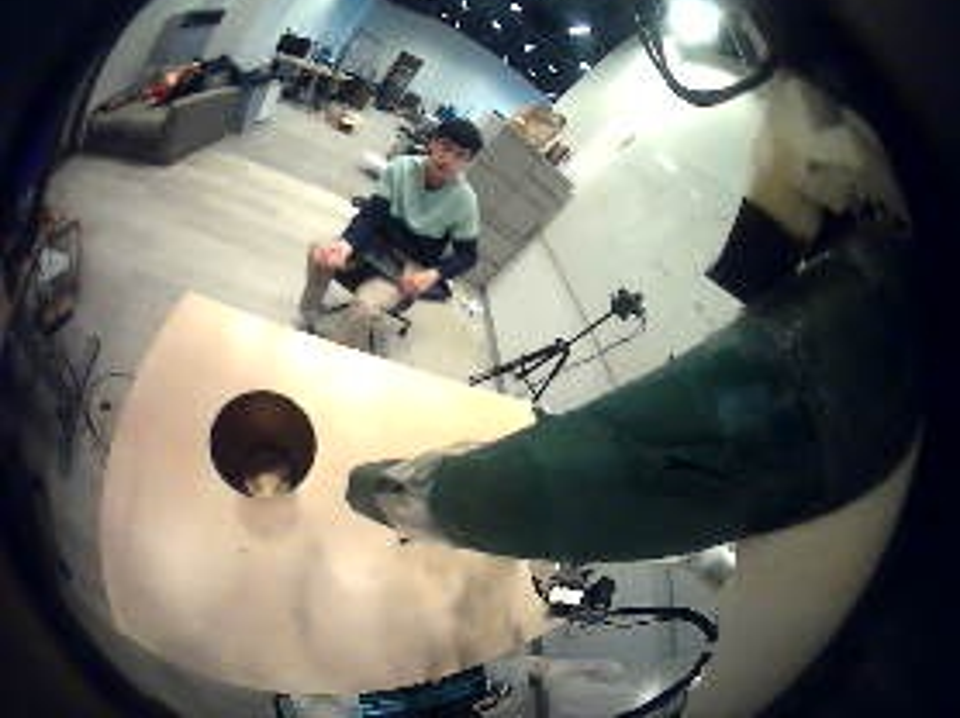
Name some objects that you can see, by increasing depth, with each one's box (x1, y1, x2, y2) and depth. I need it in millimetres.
black tripod: [470, 290, 646, 400], 876 mm
gray cabinet: [466, 121, 573, 287], 1843 mm

